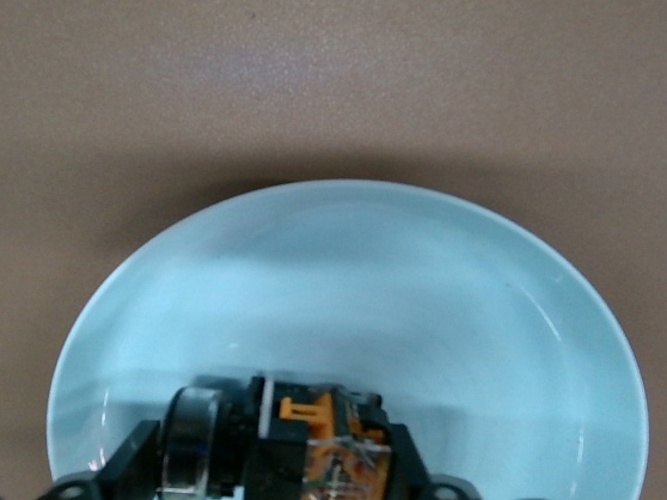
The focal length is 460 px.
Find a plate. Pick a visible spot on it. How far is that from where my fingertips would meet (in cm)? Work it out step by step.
Where the fingertips would meet: pixel (277, 441), depth: about 16.4 cm
Plate: pixel (402, 292), depth: about 13.9 cm
Forward = object depth - fingertip depth = 13.9 - 16.4 = -2.5 cm
Right of the fingertips: about 3.9 cm
Down from the fingertips: about -5.4 cm
Distance = sqrt(forward^2 + right^2 + down^2) = sqrt((-2.5)^2 + 3.9^2 + (-5.4)^2) = 7.1 cm
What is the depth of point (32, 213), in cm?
13.9
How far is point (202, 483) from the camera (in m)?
0.127
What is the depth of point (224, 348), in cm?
14.8
